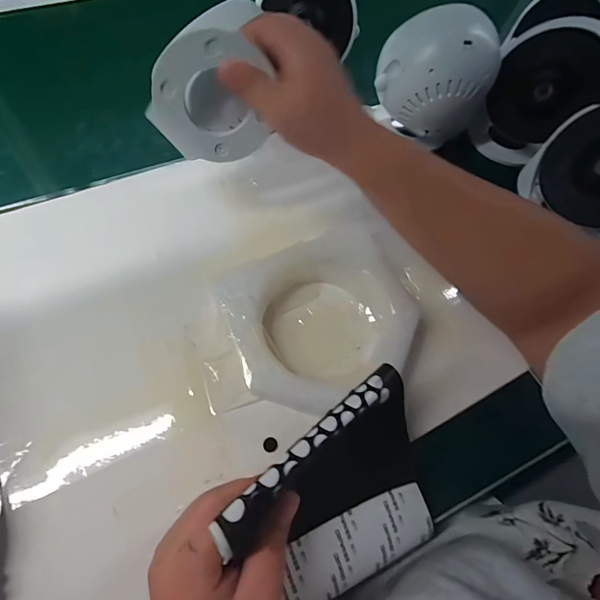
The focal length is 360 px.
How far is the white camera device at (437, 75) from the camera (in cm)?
39.3
